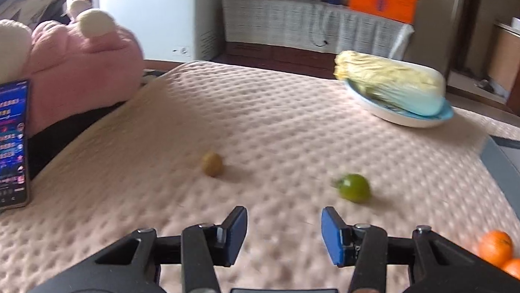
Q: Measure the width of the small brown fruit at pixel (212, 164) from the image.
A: approx. 2 centimeters
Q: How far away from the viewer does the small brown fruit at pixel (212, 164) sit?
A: approx. 27 centimeters
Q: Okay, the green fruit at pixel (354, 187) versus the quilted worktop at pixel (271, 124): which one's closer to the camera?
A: the green fruit
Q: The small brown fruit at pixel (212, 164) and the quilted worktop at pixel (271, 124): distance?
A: approx. 12 centimeters
